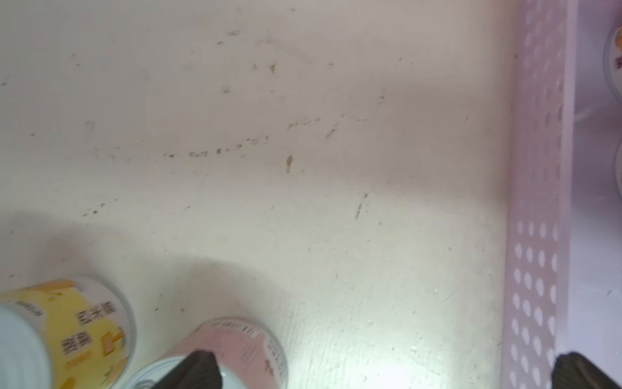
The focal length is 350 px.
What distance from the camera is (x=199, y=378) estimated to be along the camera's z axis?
100 mm

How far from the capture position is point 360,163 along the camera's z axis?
0.243 metres

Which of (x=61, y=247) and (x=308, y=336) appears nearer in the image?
(x=308, y=336)

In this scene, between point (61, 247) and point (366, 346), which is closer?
point (366, 346)

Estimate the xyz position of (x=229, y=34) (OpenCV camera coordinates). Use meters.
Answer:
(-0.053, -0.105, 0.257)

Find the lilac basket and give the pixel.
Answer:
(534,190)

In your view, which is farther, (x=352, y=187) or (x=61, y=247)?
(x=61, y=247)

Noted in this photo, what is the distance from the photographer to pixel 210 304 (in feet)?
0.829

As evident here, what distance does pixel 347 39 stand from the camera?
247 millimetres

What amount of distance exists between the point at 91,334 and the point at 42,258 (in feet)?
0.243

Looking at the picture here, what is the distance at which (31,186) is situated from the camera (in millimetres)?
270

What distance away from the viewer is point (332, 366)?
0.241m

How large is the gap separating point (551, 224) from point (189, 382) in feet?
0.561

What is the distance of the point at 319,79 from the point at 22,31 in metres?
0.197

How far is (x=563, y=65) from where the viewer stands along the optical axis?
15.8cm

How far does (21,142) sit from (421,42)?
0.895 feet

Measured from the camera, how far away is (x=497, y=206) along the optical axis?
22.9 centimetres

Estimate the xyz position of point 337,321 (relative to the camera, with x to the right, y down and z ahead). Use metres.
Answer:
(0.020, 0.078, 0.241)
